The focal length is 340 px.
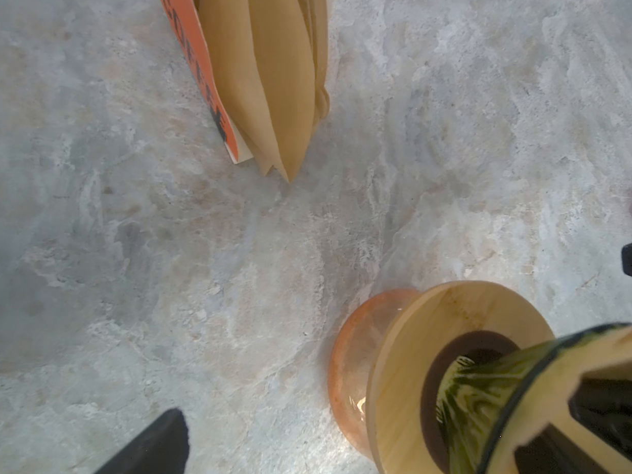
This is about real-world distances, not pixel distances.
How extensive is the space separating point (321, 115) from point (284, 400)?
17.1 centimetres

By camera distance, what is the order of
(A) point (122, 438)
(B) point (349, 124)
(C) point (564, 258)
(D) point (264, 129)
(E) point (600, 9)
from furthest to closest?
(E) point (600, 9) > (C) point (564, 258) > (B) point (349, 124) > (A) point (122, 438) > (D) point (264, 129)

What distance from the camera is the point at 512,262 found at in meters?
0.266

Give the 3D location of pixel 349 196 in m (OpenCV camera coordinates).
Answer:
(0.025, -0.027, 0.249)

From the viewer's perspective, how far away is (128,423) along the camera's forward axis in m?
0.214

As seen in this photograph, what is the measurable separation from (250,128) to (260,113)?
16 millimetres

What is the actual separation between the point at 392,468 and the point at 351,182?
169mm

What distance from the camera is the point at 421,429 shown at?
13.7 centimetres

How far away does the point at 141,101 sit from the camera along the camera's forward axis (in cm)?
23.3

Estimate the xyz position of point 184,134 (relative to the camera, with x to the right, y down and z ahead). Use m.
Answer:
(-0.085, -0.063, 0.235)

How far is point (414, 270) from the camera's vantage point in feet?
0.824

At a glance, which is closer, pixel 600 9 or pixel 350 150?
pixel 350 150

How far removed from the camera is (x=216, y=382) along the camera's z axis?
223mm

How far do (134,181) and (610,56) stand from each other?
1.433 feet

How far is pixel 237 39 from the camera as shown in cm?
16.4

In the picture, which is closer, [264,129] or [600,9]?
[264,129]

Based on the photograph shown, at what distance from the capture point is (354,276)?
244 mm

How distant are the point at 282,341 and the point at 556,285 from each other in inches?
9.08

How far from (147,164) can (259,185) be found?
6.9cm

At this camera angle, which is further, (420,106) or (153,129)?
(420,106)

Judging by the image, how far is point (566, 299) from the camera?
27.1cm

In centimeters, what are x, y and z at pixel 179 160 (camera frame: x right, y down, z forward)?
(-8.7, -4.7, 23.3)

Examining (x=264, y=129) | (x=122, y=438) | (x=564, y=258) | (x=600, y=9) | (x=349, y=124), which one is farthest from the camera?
(x=600, y=9)
